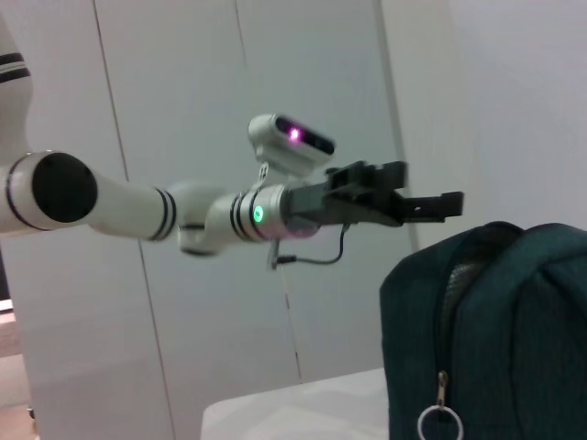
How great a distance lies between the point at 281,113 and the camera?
148.7cm

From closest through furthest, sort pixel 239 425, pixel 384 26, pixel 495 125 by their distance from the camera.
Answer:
pixel 239 425
pixel 495 125
pixel 384 26

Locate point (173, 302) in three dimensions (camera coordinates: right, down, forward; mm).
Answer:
(-340, 219, 1504)

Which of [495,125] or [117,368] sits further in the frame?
[117,368]

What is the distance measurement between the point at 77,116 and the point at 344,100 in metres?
0.707

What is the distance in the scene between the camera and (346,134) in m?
1.491

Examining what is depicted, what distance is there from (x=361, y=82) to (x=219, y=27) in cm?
40.2

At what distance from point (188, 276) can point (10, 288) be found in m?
0.466

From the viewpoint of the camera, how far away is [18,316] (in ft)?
4.896

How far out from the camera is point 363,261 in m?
1.507

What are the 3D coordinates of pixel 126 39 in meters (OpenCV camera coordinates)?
(-0.456, -0.479, 1.471)

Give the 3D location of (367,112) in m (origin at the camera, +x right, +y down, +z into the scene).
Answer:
(0.181, -0.295, 1.489)

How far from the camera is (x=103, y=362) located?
1.505 metres

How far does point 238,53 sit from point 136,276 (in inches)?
25.80

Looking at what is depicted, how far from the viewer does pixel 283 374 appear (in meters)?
1.518

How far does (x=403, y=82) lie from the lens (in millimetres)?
1373

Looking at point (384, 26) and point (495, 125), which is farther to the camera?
point (384, 26)

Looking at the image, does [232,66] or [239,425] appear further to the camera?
[232,66]

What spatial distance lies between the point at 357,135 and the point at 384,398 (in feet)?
2.994

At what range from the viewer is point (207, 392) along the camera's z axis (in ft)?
4.977

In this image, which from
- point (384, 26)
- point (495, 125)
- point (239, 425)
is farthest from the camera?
point (384, 26)

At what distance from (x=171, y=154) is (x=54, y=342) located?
59.1cm

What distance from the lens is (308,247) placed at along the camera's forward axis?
1.505m
